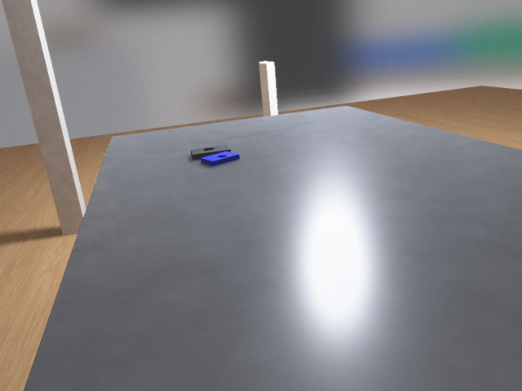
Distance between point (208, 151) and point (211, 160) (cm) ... 8.8
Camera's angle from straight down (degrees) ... 71
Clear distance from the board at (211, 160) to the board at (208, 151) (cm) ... 0.6
